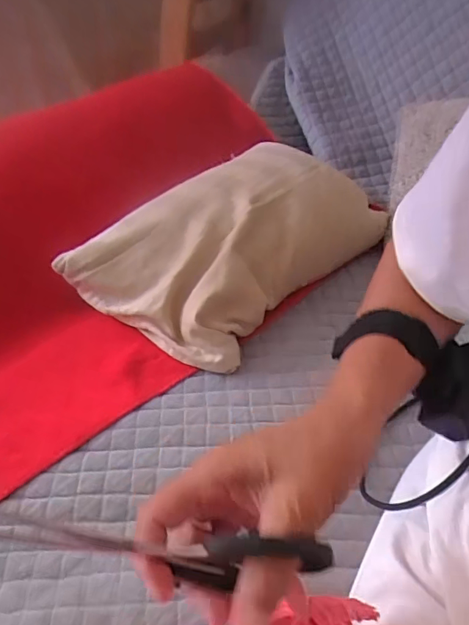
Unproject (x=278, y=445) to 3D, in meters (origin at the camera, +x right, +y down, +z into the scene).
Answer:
(0.022, 0.067, 0.242)

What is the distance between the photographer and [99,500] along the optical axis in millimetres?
419

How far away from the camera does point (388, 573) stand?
31.9cm

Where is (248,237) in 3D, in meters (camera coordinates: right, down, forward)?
(0.017, -0.091, 0.582)

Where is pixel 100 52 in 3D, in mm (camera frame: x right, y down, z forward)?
(-299, -579, 1069)

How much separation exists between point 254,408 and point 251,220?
9.20 inches

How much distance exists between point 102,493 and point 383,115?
759 mm

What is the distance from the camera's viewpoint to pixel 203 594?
246mm

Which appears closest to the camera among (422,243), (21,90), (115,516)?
(422,243)

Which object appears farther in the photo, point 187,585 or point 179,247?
point 179,247

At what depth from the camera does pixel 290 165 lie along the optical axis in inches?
26.69

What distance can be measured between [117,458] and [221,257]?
239mm

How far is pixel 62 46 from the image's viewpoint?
3.360 ft

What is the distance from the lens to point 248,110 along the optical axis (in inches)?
33.29

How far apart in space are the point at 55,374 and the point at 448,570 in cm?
44.5

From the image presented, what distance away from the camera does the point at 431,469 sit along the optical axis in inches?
14.61

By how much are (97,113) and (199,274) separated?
51.6 cm

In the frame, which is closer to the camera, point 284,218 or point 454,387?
point 454,387

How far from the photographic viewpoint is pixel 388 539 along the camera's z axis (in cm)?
34.3

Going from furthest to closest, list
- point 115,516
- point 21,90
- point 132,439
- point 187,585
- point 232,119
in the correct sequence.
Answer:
point 21,90, point 232,119, point 132,439, point 115,516, point 187,585

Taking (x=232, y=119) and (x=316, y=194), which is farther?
(x=232, y=119)

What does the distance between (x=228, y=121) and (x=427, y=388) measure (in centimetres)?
70.0

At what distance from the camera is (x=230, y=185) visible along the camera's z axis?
0.643m
